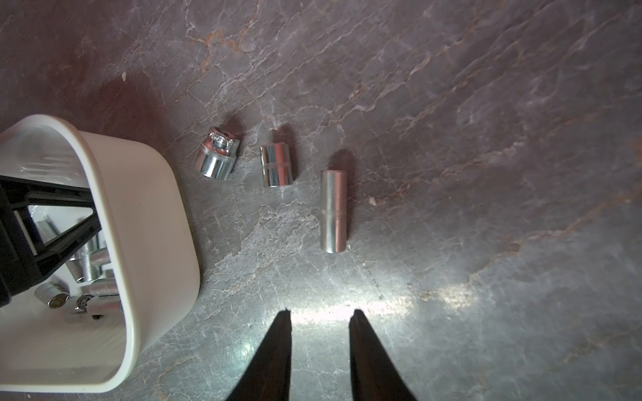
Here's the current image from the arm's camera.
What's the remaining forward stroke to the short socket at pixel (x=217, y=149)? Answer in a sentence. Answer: Projected onto the approach axis, the distance from the fingertips to the short socket at pixel (x=217, y=149) comes to 8.6 centimeters.
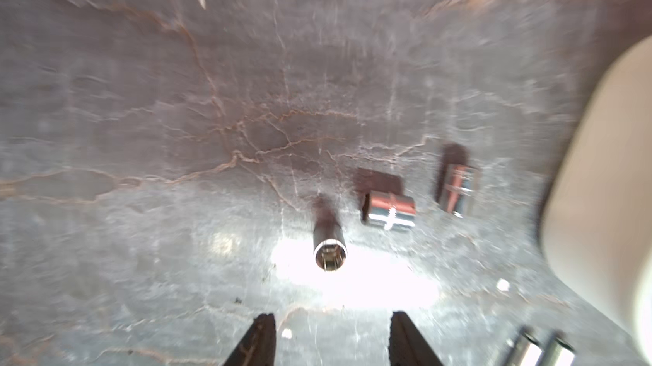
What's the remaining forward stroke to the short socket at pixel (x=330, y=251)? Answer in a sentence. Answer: Projected onto the approach axis, the distance from the fingertips to the short socket at pixel (x=330, y=251) comes to 4.3 centimeters.
